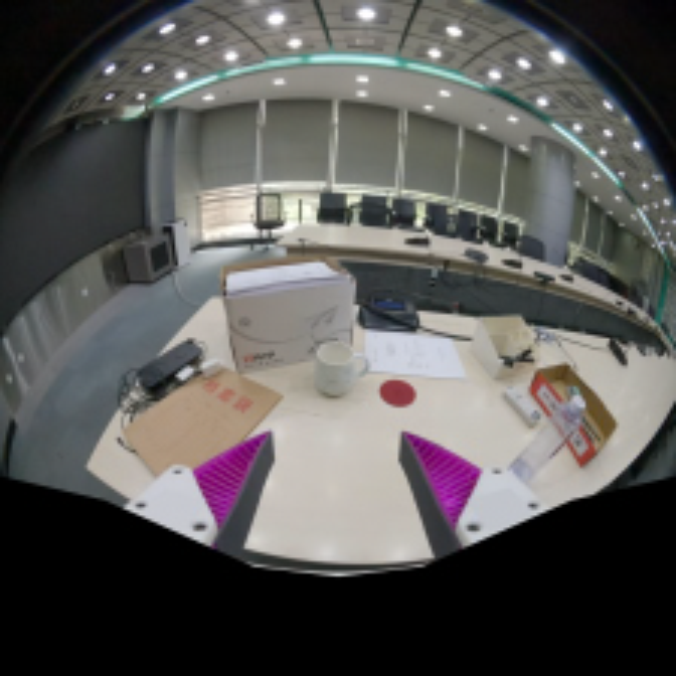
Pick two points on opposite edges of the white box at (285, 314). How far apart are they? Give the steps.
True span ≈ 31.3 cm
Edge pixels: (227, 323), (355, 304)
Apparent span = √((355 − 227)² + (323 − 304)²) = 129 px
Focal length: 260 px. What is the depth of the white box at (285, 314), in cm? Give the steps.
Depth = focal length × true span / apparent span = 260 × 31.3 / 129 = 63.1 cm
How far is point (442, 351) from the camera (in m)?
0.773
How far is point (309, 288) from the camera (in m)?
0.589
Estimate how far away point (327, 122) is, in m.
3.717
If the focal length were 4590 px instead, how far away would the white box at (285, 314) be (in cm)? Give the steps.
Depth = focal length × true span / apparent span = 4590 × 31.3 / 129 = 1113.7 cm
